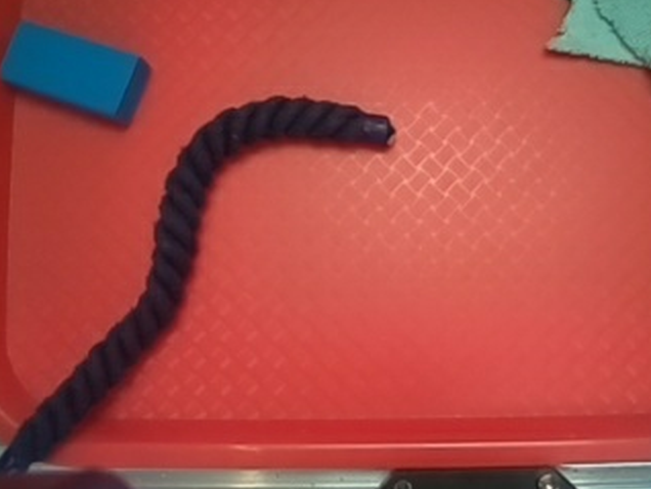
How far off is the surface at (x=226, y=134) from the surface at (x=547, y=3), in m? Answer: roughly 0.157 m
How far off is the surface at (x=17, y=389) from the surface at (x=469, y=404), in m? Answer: roughly 0.196 m
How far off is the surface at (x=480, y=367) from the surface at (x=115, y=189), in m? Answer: roughly 0.179 m
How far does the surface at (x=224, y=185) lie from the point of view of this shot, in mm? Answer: Roughly 308 mm from the viewpoint.
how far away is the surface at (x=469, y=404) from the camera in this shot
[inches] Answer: It's roughly 11.1 in from the lens.
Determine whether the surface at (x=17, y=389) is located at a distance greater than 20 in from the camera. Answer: no
